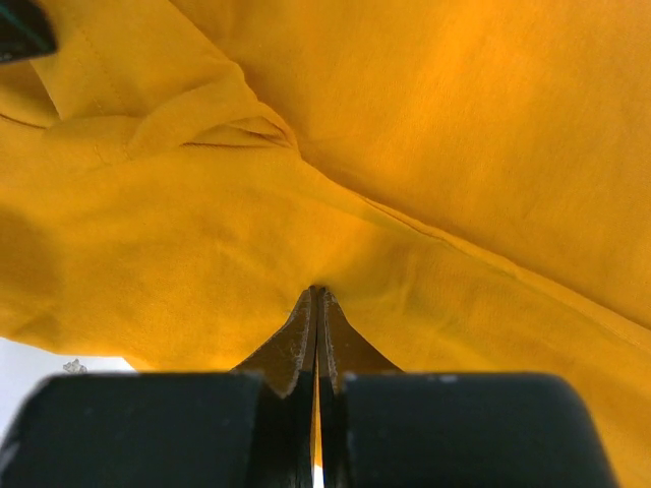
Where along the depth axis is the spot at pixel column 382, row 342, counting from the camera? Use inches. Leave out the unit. 5.8
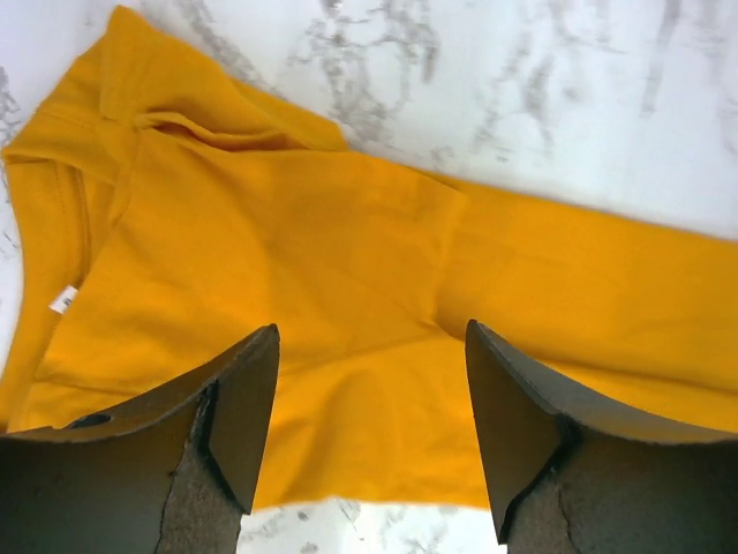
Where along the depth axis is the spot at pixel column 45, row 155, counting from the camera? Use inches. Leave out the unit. 8.0
